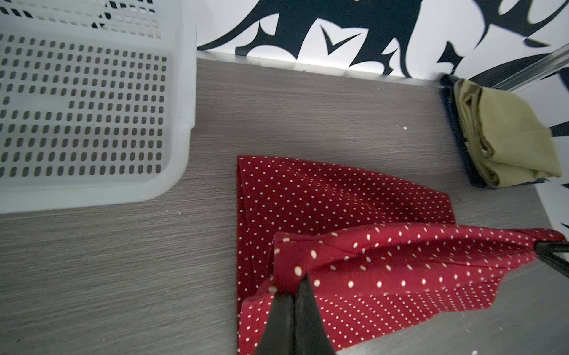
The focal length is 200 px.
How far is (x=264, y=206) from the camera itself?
27.6cm

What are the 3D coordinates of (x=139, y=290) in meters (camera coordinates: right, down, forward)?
(-0.172, 0.128, 0.225)

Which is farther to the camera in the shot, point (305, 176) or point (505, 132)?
point (505, 132)

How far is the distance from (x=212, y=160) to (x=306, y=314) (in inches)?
10.08

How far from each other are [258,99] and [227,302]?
0.28m

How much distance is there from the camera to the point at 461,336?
333 millimetres

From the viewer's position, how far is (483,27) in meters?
0.40

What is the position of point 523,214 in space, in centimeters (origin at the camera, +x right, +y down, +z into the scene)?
(54.9, 10.0, 46.8)

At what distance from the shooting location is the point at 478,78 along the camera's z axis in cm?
56.1

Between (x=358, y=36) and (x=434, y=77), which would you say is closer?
(x=358, y=36)

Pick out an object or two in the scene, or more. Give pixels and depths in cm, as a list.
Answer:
- olive-green skirt (507,135): 42.4 cm
- dark blue denim skirt (447,104): 48.3 cm

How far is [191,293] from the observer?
0.24m

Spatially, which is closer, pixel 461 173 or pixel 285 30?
pixel 285 30

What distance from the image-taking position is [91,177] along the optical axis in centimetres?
23.3

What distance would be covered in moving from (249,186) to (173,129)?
123 mm

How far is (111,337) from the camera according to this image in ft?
0.68

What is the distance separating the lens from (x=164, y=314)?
0.23 meters

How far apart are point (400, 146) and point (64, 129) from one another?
0.52 meters
